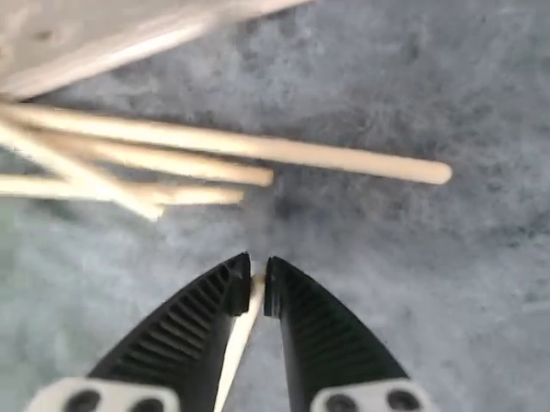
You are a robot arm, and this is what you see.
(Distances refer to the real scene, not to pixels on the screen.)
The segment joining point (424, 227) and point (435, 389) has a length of 61 mm.
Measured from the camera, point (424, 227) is 119 mm away.
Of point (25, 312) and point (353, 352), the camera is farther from point (25, 312).
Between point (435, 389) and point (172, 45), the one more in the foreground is point (172, 45).
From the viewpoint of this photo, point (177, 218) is 127 mm away.
